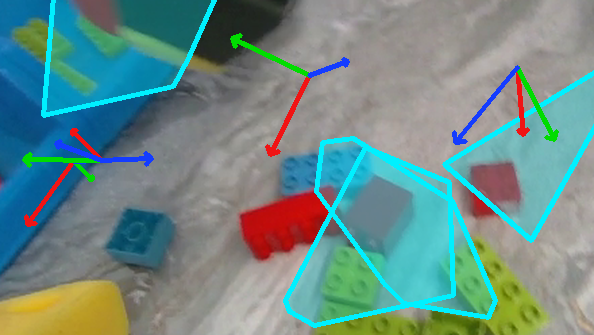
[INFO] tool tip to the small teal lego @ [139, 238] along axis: 0.205 m
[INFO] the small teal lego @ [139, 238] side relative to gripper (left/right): left
